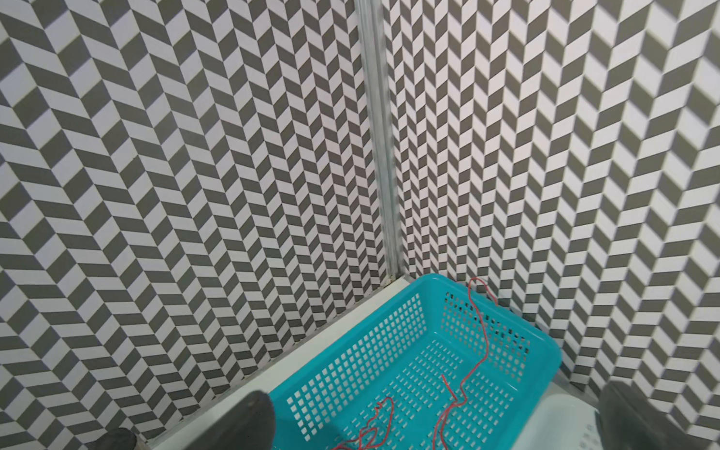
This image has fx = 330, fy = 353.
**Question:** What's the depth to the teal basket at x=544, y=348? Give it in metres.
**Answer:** Maybe 0.411 metres.

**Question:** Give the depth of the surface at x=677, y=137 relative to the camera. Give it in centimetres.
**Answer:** 25.3 centimetres.

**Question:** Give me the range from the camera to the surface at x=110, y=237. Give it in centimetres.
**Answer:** Maybe 46.5 centimetres.

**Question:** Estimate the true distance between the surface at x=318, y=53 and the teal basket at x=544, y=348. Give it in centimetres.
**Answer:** I'd say 53.2 centimetres.

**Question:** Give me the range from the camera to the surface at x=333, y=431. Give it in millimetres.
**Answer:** Estimated at 483 millimetres.

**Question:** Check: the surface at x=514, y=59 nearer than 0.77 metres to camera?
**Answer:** yes

